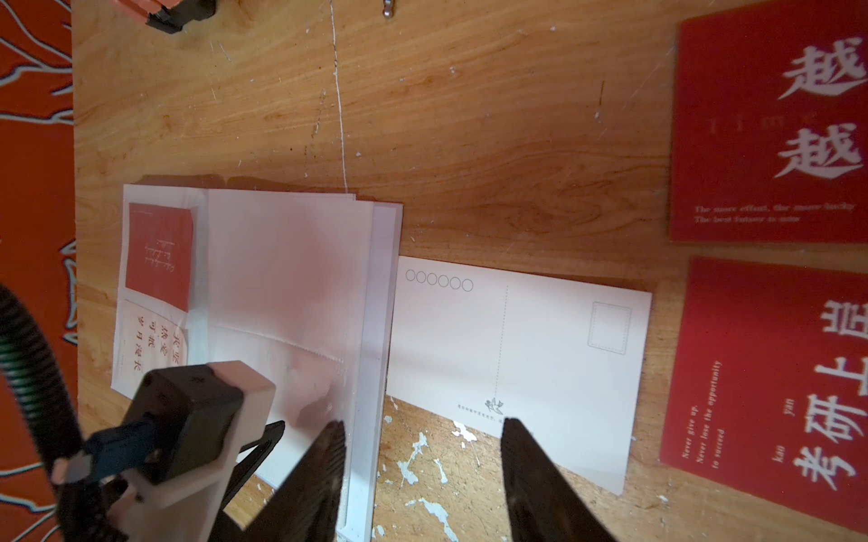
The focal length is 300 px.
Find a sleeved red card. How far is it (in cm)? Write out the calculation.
Pixel: (161, 226)
Edge pixels: (156, 298), (161, 206)
Span in pixels = sqrt((161 - 156)^2 + (298 - 206)^2) = 92 px
Real span: about 9.3 cm
Depth = focal length * real span / span in pixels = 300 * 9.3 / 92 = 30.3 cm
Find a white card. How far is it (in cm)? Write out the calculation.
Pixel: (511, 345)
Edge pixels: (390, 357), (637, 393)
Span in pixels = sqrt((637 - 390)^2 + (393 - 357)^2) = 250 px
Real span: about 14.3 cm
Depth = focal length * real span / span in pixels = 300 * 14.3 / 250 = 17.2 cm
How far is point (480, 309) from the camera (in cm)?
18.3
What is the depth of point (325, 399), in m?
0.240
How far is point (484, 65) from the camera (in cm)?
18.0
